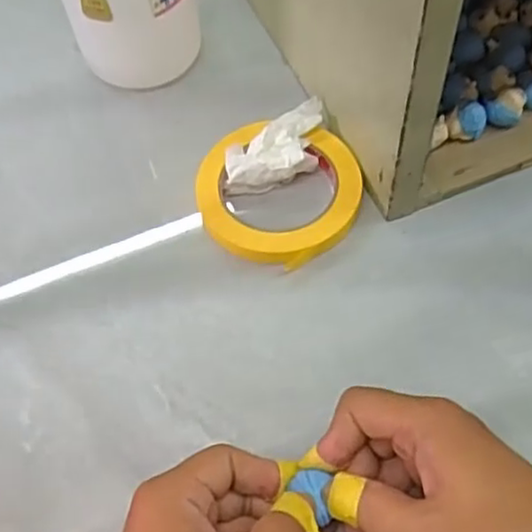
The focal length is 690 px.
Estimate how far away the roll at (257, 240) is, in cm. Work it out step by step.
Endpoints: (194, 192), (363, 192)
Real span: about 11.4 cm
Apparent span = 363 - 194 = 169 px
Distance = focal length * real span / apparent span = 690 * 11.4 / 169 = 46.5 cm
